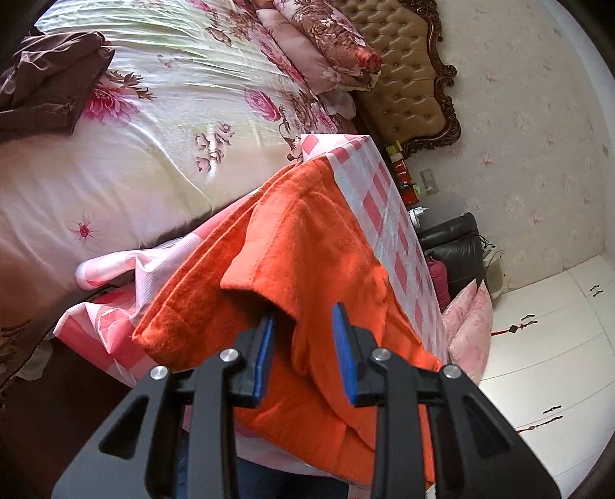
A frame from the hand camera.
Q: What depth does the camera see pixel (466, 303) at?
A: Around 112.0 cm.
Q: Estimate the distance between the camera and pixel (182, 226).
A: Approximately 33.0 cm.
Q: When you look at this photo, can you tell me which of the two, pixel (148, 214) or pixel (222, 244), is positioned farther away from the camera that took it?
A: Pixel (148, 214) is the farther one.
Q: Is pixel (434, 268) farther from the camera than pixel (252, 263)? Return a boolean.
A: True
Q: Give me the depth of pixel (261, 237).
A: That's 11.8 cm.
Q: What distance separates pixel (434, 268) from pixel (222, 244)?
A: Looks like 130.7 cm.
